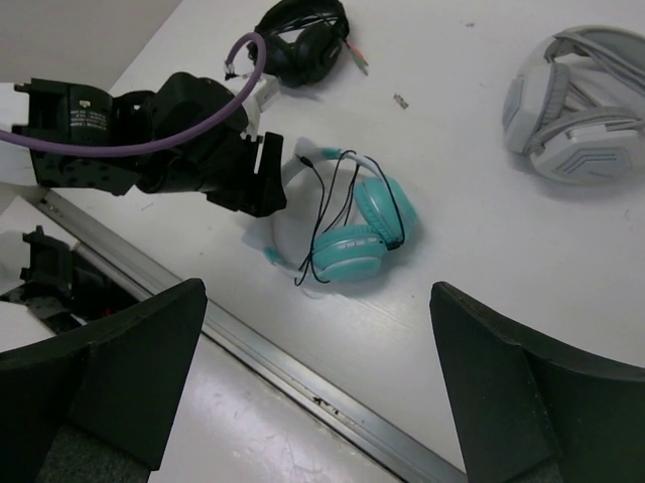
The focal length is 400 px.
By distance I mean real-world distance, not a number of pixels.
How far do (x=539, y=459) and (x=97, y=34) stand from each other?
0.881 m

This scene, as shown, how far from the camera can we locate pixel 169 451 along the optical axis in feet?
1.563

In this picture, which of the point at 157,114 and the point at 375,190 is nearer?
the point at 157,114

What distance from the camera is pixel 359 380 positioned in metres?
0.457

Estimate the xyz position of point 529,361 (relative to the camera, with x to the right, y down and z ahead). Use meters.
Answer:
(0.039, 0.024, 0.077)

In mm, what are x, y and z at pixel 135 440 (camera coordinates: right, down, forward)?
(-49, 50, 98)

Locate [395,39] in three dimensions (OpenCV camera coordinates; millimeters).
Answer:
(102, -315, 622)

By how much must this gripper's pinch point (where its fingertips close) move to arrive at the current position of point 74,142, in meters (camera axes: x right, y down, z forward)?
(-0.185, -0.091, 0.142)

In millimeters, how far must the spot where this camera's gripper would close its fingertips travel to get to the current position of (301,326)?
360

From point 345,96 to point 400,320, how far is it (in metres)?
0.351

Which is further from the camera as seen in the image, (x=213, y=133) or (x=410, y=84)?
(x=410, y=84)

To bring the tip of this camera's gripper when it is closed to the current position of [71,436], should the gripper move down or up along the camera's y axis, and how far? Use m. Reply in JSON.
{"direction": "down", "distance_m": 0.018}

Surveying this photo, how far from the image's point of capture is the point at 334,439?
43.5 centimetres

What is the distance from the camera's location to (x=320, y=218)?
0.541 m

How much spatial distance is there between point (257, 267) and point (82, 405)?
1.533ft

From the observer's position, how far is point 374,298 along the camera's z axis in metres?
0.486

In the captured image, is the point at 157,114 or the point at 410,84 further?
the point at 410,84

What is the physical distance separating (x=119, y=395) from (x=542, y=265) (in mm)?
463

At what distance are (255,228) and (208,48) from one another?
39.4 cm

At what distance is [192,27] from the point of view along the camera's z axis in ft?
2.490

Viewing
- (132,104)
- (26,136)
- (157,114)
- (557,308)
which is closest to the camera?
(26,136)

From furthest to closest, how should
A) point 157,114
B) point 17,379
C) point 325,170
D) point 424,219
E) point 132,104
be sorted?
1. point 325,170
2. point 424,219
3. point 132,104
4. point 157,114
5. point 17,379

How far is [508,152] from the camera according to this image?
1.670 feet

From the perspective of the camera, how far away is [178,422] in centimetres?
48.6

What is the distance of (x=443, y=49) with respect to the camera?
592 millimetres

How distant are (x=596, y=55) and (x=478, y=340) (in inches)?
20.13

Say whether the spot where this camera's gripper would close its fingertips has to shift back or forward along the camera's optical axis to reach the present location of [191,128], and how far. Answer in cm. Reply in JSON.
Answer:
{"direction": "forward", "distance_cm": 16.1}
